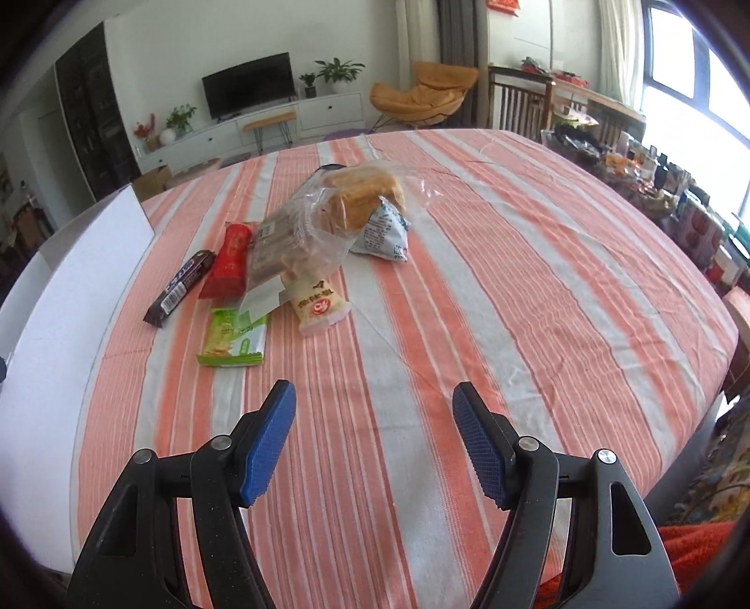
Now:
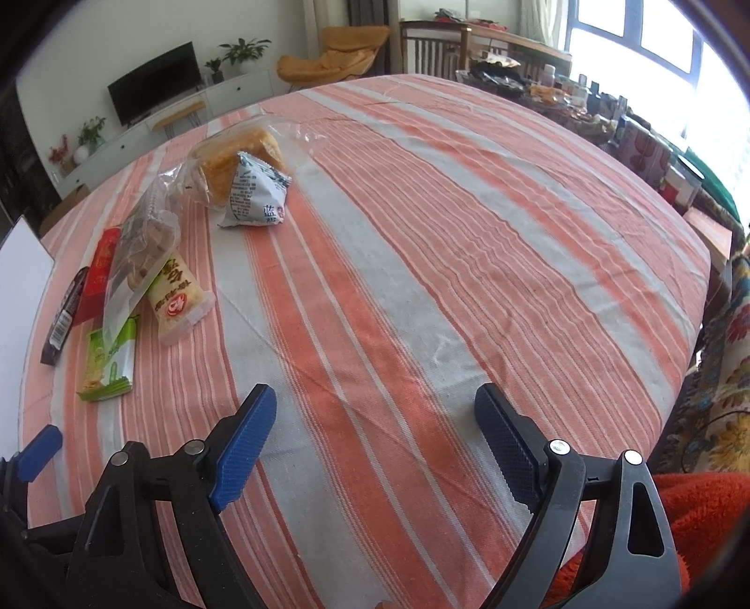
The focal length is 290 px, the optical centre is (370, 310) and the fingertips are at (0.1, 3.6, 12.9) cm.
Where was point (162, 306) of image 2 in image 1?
[307, 305]
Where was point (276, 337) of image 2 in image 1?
[401, 347]
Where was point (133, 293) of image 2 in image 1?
[284, 289]
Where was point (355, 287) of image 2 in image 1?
[461, 322]
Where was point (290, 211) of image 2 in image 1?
[410, 252]
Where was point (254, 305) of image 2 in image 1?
[383, 320]
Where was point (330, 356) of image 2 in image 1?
[440, 367]
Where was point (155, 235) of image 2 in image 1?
[309, 247]
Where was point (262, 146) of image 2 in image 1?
[392, 192]
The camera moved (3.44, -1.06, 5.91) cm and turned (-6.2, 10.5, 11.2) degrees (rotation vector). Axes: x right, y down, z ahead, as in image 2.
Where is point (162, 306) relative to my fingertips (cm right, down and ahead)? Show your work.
Same point in image 1: (307, 305)
Lens distortion: too large to triangulate
Depth ≈ 13.4 cm
Right of the camera ≈ -11.8 cm
Down from the camera ≈ -0.2 cm
Offset = (right, down, depth) − fingertips = (-11.8, -0.2, 13.4) − (0.1, 3.6, 12.9) = (-11.9, -3.8, 0.5) cm
If I closed now, would that point be between the fingertips? no
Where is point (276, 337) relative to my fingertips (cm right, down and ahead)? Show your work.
Same point in image 1: (401, 347)
Lens distortion: small
Without the rotation = (401, 347) rotated by (6.2, -10.5, -11.2) degrees = (351, 314)
Parallax in x = 351 − 276 = 75 px
Pixels from centre = 351 − 370 = -19 px
Depth = (focal length × move right − pixels from centre × move ahead) ÷ parallax = (290 × 3.44 − (-19) × 5.91) ÷ 75 = (997.6 − (-112.29)) ÷ 75 = 1109.89 ÷ 75 = 14.8 cm
Right of the camera ≈ -5.0 cm
Down from the camera ≈ 1.4 cm
Offset = (right, down, depth) − fingertips = (-5.0, 1.4, 14.8) − (0.1, 3.6, 12.9) = (-5.1, -2.2, 1.9) cm
If I closed now, would that point be between the fingertips? no
